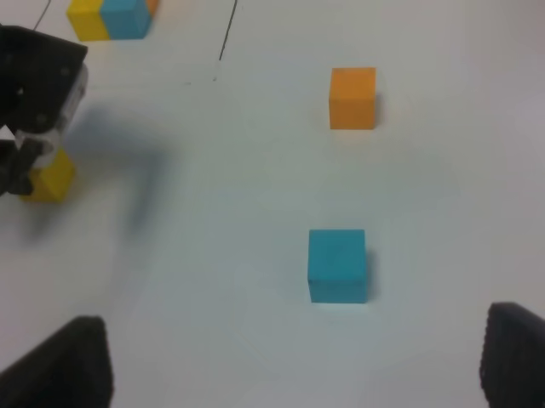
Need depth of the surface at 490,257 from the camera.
roughly 395 millimetres
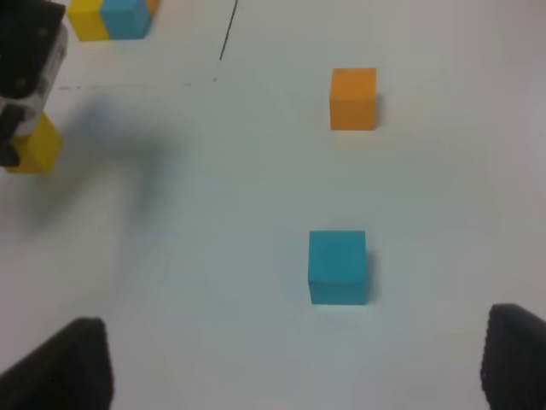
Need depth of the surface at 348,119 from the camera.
roughly 477 millimetres
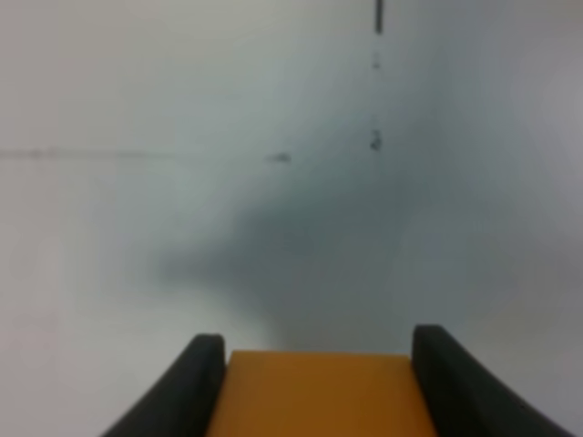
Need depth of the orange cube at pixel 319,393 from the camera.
roughly 110 millimetres
